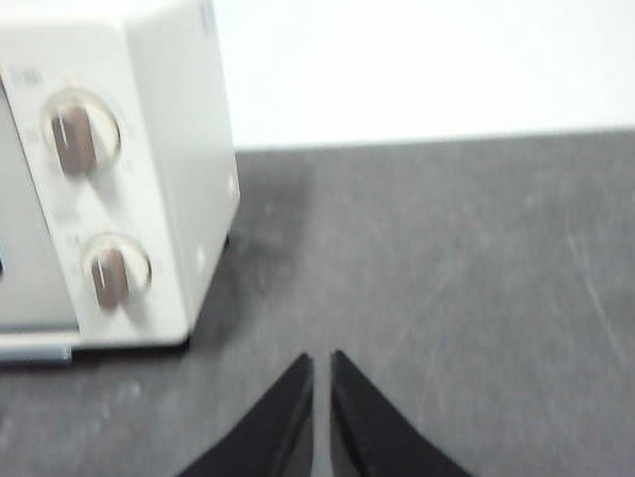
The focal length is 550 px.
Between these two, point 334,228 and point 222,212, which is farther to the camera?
point 334,228

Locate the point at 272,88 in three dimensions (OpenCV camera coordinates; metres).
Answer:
(-0.056, -0.189, 0.697)

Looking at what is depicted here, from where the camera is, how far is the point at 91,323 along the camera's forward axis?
12.72 inches

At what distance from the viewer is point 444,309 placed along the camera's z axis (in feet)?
1.280

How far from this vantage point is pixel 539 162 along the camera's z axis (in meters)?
0.639

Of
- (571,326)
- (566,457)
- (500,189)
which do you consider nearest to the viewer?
(566,457)

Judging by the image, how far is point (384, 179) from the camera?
61.6cm

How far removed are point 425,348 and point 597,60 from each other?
50.9cm

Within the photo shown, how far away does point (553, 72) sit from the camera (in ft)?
2.241

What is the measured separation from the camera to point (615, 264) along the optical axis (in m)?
0.433

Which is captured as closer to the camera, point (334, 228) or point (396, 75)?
point (334, 228)

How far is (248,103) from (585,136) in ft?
1.431

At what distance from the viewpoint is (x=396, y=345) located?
0.358 metres

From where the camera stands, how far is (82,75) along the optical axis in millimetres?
259

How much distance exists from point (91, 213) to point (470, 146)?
20.73 inches

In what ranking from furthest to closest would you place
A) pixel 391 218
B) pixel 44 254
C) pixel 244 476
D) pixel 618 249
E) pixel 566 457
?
pixel 391 218 → pixel 618 249 → pixel 44 254 → pixel 566 457 → pixel 244 476

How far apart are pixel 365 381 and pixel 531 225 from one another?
437mm

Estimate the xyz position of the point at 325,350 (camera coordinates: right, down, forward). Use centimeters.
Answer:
(0.5, 7.2, 35.8)

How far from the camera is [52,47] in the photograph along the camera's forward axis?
0.253 metres

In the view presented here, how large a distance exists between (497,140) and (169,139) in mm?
524

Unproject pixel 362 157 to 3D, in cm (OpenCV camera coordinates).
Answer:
(5.6, -10.1, 68.7)

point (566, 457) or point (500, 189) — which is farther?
point (500, 189)
